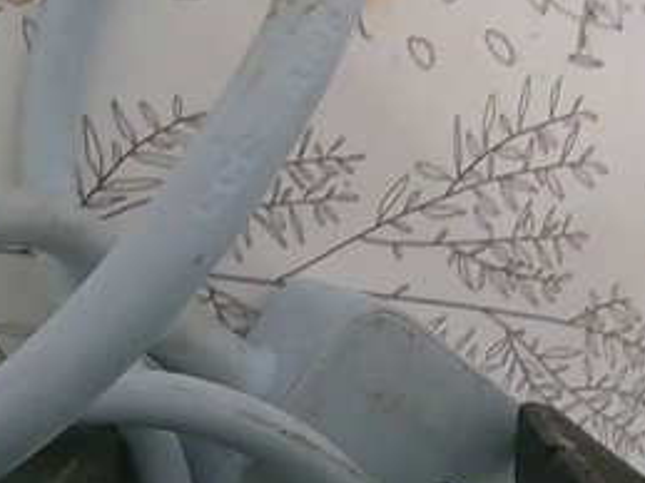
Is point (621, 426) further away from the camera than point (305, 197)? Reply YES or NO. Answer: YES
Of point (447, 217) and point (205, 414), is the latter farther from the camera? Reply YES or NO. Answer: NO
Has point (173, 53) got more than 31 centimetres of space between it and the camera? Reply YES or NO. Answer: NO
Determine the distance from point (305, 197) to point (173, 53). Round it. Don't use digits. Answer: three centimetres
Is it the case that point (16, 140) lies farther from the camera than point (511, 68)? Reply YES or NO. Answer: NO
